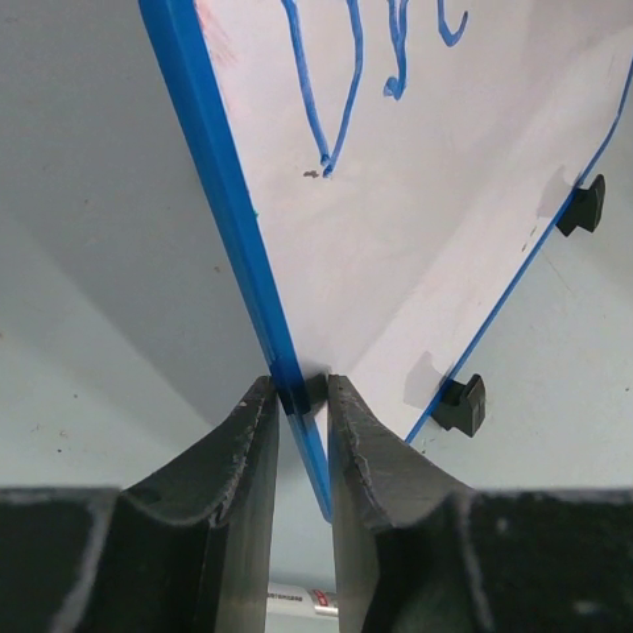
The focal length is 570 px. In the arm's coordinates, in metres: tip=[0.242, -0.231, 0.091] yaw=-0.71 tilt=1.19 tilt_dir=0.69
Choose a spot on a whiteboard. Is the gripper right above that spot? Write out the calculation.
Whiteboard: at (396, 121)
Where the gripper would land: (302, 389)
Offset right in the picture ≈ 0.008 m
Offset up in the picture ≈ 0.058 m
Picture right, in the arm's axes = (cos(yaw), sin(yaw)) = (cos(-0.71), sin(-0.71)) = (0.758, -0.652)
Picture up, in the arm's axes = (-sin(yaw), cos(yaw)) = (0.652, 0.758)
Move = offset right × picture right + offset up × picture up = 0.008 × (0.758, -0.652) + 0.058 × (0.652, 0.758) = (0.044, 0.039) m
New position = tip + move = (0.242, -0.231) + (0.044, 0.039) = (0.286, -0.192) m
Distance to move = √(0.044² + 0.039²) = 0.059 m
Lined up (within 0.02 m)? 0.059 ≥ 0.02, so no
